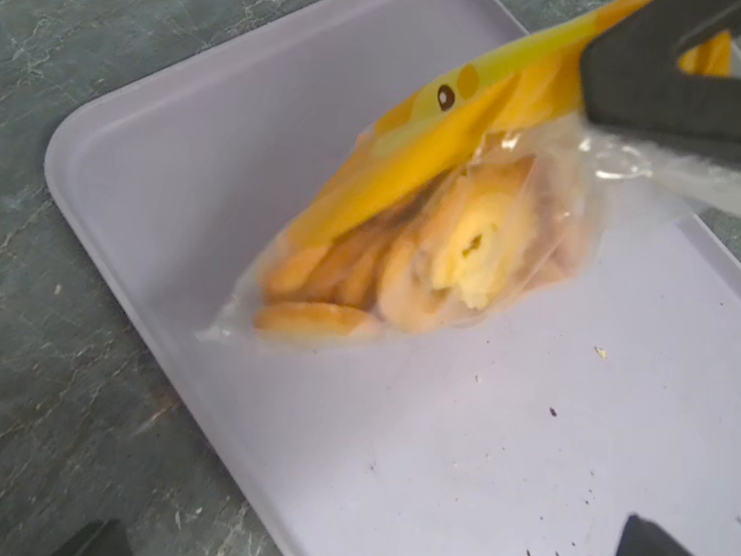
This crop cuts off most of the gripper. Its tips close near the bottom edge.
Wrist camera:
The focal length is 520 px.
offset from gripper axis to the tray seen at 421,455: right 0.9 inches / down 3.2 inches
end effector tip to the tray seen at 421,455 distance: 5.1 inches
